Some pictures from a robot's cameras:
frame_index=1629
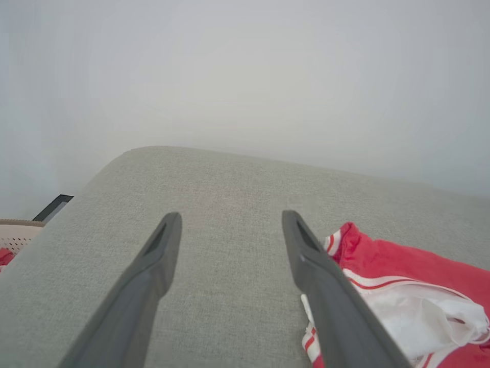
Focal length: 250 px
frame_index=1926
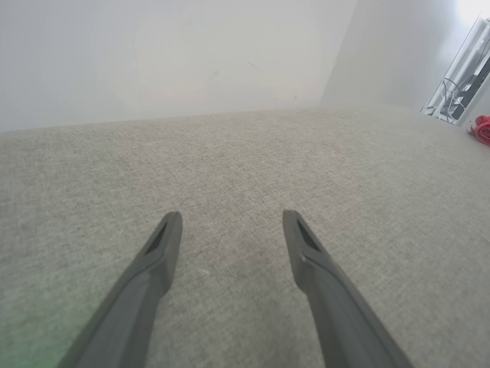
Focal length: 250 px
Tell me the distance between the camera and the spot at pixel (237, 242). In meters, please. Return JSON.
{"result_m": 0.146}

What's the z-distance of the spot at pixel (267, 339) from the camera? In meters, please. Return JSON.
{"result_m": 0.107}

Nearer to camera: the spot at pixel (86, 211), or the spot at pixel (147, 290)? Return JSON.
{"result": "spot at pixel (147, 290)"}

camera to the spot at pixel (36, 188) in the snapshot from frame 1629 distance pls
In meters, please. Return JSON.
{"result_m": 0.720}

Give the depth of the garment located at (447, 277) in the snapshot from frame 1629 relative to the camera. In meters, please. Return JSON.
{"result_m": 0.266}

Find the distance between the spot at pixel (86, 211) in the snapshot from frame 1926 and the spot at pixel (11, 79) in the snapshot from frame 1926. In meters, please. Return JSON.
{"result_m": 0.220}

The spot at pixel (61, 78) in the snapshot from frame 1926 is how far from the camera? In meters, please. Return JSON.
{"result_m": 0.269}

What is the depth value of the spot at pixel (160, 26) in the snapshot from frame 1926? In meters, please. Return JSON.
{"result_m": 0.304}

